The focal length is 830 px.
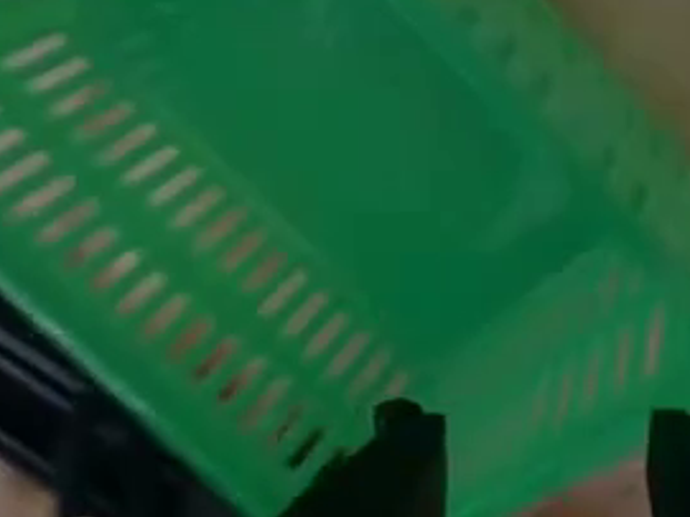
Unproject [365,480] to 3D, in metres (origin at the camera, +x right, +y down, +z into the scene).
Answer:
(0.002, 0.022, 0.081)

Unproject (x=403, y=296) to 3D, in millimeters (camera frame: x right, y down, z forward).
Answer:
(14, 9, 188)

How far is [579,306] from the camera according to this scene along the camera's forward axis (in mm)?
157

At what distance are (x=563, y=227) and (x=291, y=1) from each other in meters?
0.07

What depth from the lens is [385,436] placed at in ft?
0.30

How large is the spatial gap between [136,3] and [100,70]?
0.057ft

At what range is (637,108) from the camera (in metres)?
0.14

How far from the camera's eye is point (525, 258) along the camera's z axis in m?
0.17

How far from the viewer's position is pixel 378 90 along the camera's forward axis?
0.547ft

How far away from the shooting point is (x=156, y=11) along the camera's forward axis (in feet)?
0.59

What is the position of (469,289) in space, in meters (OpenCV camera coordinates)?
(0.028, 0.007, 0.178)

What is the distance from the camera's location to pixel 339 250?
190mm

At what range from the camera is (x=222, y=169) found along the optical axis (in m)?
0.19

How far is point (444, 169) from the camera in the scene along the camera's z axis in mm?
168
